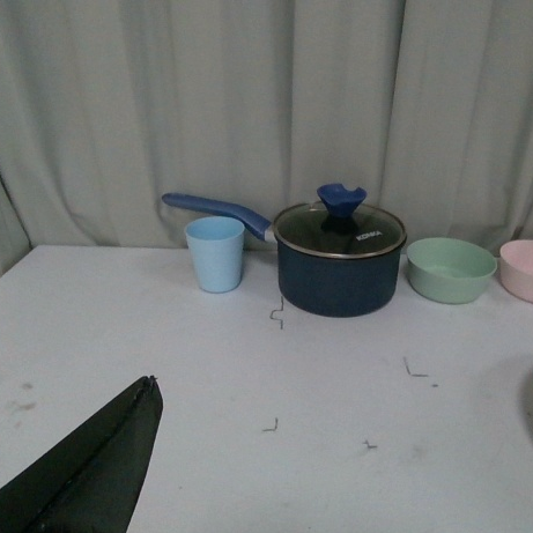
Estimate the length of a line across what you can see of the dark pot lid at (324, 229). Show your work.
Real size ≈ 16.3 cm
Edge pixels: (274, 227), (404, 234)
Size in pixels = √((404 - 274)² + (234 - 227)²) = 130 px
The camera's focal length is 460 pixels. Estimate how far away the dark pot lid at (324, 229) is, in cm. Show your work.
Distance from the camera = focal length · real size / size in pixels = 460 · 16.3 / 130 = 57.7 cm
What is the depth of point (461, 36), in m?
0.53
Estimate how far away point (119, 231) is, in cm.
71.4
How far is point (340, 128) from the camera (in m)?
0.60
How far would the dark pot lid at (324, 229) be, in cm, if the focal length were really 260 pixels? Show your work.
Distance from the camera = focal length · real size / size in pixels = 260 · 16.3 / 130 = 32.6 cm
